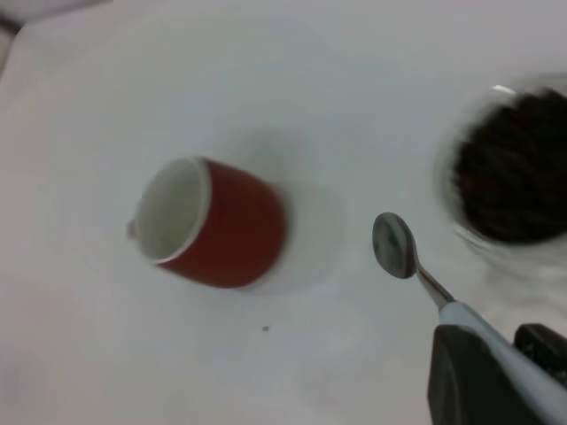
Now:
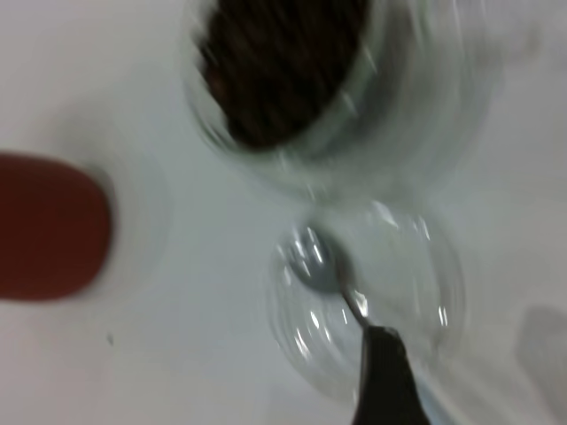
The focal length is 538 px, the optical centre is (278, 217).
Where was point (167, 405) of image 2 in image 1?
[312, 398]
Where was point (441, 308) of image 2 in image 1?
out of view
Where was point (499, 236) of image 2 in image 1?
out of view
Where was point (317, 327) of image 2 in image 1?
hidden
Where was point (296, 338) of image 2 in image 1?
hidden
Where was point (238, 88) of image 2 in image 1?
[482, 185]
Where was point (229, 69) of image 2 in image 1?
[477, 168]
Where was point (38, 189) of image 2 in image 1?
[249, 200]
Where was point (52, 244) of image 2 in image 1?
[250, 246]
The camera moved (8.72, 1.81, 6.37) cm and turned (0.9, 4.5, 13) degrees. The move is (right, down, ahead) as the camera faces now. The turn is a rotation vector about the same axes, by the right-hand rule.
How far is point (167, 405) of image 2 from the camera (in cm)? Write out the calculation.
Same point in image 1: (312, 398)
Lens distortion: small
With the camera's turn undone = (312, 398) rotated by (-0.9, -4.5, -13) degrees = (311, 399)
Disparity in x = 311 - 167 = 144 px
Pixels from centre = 311 - 278 = 33 px
Depth = (focal length * move right - pixels from centre * move ahead) / disparity = (538 * 8.72 - 33 * 6.37) / 144 = (4691.36 - 210.21) / 144 = 4481.15 / 144 = 31.1 cm
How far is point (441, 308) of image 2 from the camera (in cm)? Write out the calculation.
Same point in image 1: out of view, so can't triangulate
Estimated depth ≈ 22.6 cm
